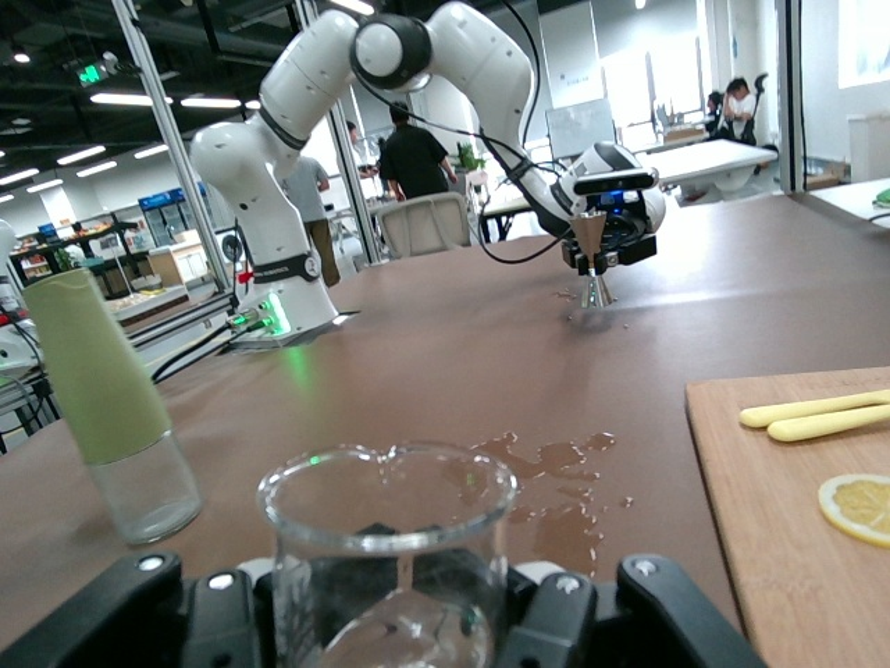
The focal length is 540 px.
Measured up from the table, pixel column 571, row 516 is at 0 mm.
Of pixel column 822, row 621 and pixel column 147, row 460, pixel column 147, row 460 is higher.
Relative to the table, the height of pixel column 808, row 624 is 19 mm.
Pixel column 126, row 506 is 38 mm above the table.
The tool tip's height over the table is 145 mm.
